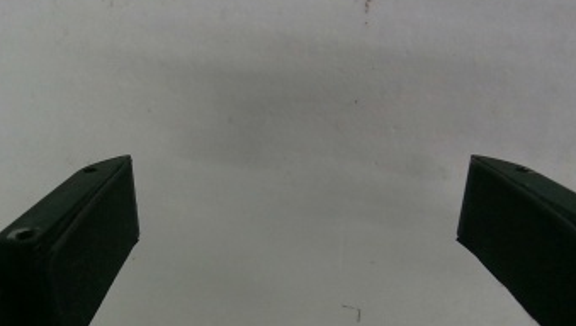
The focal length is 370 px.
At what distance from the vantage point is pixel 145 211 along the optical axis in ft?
0.46

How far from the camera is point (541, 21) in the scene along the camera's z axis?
11.0 cm

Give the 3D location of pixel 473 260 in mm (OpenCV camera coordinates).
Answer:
(62, 33, 130)

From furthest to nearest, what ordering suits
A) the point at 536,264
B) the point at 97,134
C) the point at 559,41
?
the point at 97,134, the point at 559,41, the point at 536,264

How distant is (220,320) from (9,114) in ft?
0.38

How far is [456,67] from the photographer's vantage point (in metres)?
0.12

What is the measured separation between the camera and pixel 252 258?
0.14 m

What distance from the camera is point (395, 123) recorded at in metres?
0.12

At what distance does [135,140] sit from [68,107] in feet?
0.09

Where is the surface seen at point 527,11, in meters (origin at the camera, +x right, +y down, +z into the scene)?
(0.069, -0.044, 0.110)

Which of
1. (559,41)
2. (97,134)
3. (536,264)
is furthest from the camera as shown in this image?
(97,134)

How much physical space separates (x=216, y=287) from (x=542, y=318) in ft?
0.35

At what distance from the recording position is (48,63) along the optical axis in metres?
0.13

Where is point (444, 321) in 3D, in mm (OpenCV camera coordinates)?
(55, 56, 137)

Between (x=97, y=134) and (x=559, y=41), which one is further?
(x=97, y=134)

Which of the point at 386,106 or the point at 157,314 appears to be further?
the point at 157,314

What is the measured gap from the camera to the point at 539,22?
0.362 feet

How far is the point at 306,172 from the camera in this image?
12.9 cm

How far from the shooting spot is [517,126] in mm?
118

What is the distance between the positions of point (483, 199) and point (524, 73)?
5.0cm

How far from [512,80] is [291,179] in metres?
0.07
